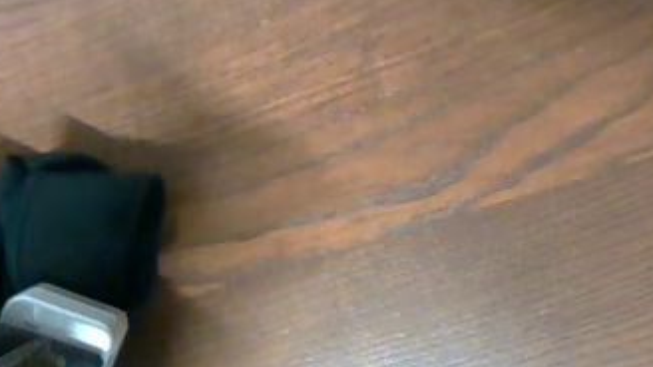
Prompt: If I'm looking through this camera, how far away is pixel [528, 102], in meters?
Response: 0.314 m.

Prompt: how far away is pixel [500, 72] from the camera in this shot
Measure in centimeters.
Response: 32.0 cm.

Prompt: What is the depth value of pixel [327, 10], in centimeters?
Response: 35.2 cm.

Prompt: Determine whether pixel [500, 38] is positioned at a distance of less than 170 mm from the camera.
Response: No.

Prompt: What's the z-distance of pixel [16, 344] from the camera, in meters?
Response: 0.247 m.

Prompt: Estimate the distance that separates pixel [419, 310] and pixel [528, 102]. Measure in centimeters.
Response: 11.7 cm.

